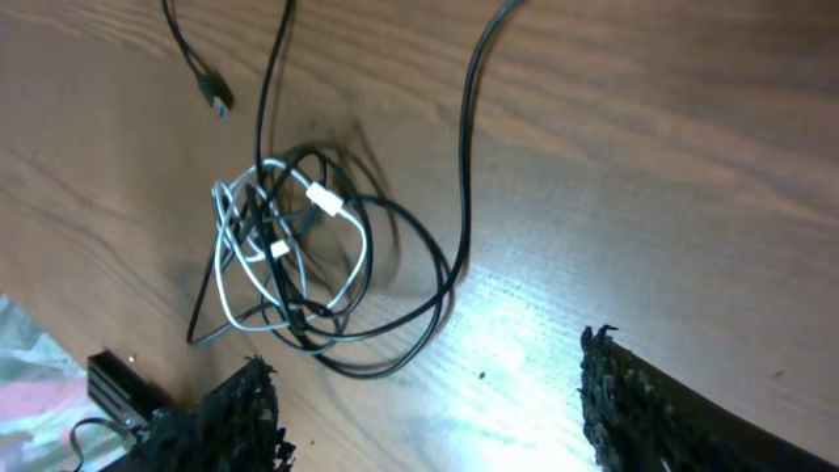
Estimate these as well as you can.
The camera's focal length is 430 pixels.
> Up or down, going by the wrist camera, to point the end effector at the plug located at (214, 87)?
up
